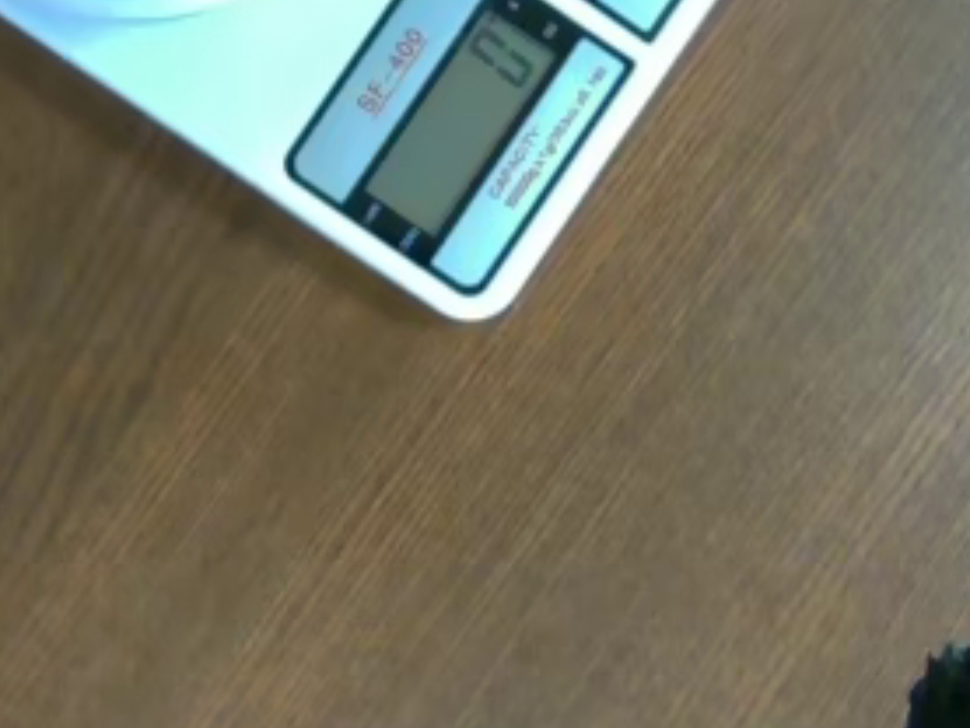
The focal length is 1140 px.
true width of the display: 2 centimeters.
approx. length of the display: 5 centimeters.
the white scale distance to camera: 27 centimeters.
